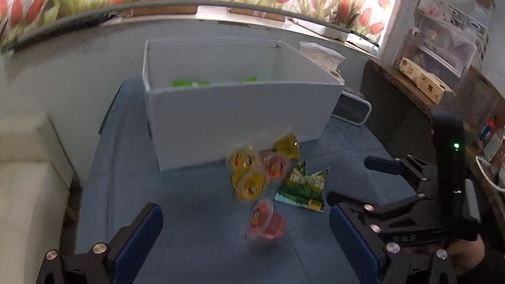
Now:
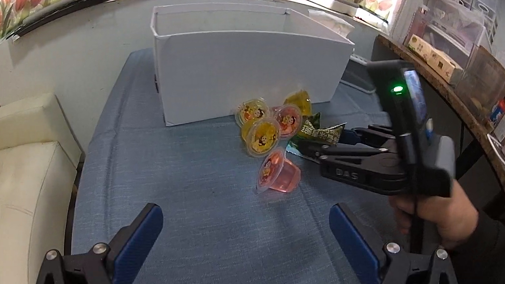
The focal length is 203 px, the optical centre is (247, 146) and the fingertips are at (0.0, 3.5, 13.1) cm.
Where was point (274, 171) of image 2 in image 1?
[262, 221]
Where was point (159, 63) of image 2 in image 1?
[152, 115]
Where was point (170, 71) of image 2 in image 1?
[163, 124]
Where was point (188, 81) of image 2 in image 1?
[180, 132]
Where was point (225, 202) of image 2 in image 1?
[216, 245]
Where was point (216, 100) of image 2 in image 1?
[207, 148]
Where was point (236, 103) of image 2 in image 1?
[226, 149]
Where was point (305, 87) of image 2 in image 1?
[293, 129]
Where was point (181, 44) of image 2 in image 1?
[173, 99]
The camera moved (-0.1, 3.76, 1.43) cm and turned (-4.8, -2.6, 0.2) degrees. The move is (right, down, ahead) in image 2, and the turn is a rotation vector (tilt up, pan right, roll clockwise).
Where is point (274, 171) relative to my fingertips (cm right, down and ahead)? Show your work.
Same point in image 1: (262, 221)
Lens distortion: too large to triangulate
Estimated depth ≈ 19.2 cm
Right of the camera = (x - centre x) * depth / focal length = (274 - 247) * 19.2 / 203 = 2.6 cm
Down from the camera = (y - centre y) * depth / focal length = (171 - 146) * 19.2 / 203 = 2.4 cm
From the fingertips = (right, down, depth) - fingertips = (2.6, 2.4, 19.2) - (0.0, 3.5, 13.1) = (2.6, -1.1, 6.1) cm
Between the fingers? no
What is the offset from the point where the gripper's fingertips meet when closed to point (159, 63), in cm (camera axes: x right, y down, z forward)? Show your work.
Same point in image 1: (152, 115)
Lens distortion: too large to triangulate
Estimated depth ≈ 18.0 cm
Right of the camera ≈ -9.0 cm
Down from the camera ≈ -8.4 cm
From the fingertips = (right, down, depth) - fingertips = (-9.0, -8.4, 18.0) - (0.0, 3.5, 13.1) = (-9.0, -11.9, 4.9) cm
Between the fingers? no
